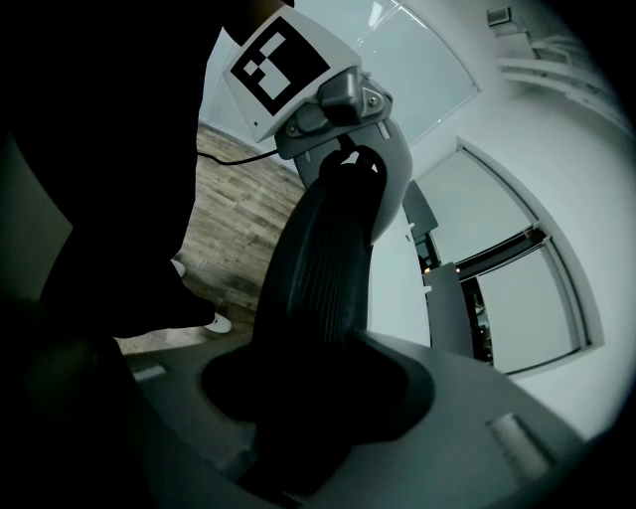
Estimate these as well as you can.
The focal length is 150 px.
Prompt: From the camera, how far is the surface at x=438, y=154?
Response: Approx. 1.312 m

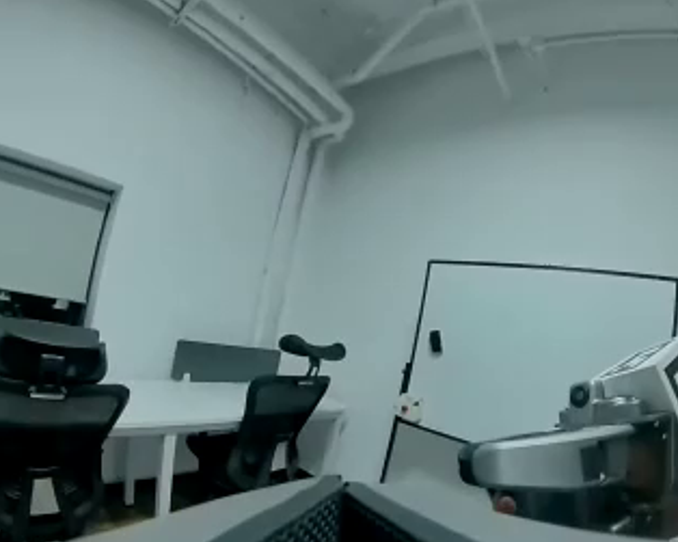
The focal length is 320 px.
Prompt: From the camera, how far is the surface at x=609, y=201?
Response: Approx. 1.496 m

